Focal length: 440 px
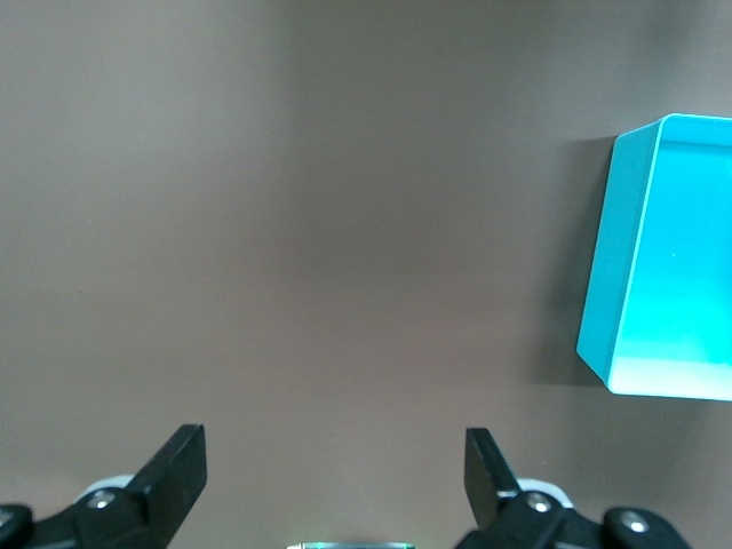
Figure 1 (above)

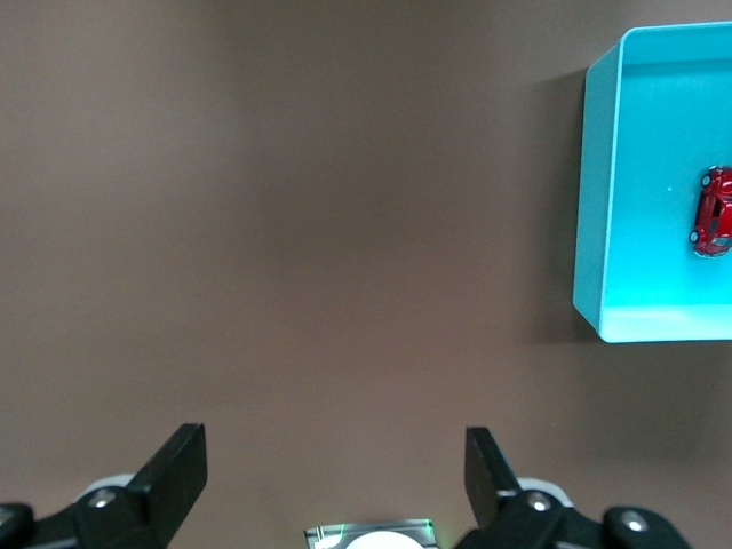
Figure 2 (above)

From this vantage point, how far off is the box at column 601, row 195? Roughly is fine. approximately 48cm
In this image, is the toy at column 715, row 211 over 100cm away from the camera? no
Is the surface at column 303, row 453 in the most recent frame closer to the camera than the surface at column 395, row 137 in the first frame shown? no
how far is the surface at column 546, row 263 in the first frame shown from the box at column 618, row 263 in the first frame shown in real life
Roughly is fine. approximately 9cm
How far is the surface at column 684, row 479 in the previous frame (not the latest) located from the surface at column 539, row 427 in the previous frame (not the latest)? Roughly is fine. approximately 25cm
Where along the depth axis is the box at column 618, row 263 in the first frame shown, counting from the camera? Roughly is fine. approximately 53cm
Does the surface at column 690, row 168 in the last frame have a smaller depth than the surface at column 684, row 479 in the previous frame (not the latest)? yes
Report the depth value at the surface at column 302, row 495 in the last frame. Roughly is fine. approximately 67cm
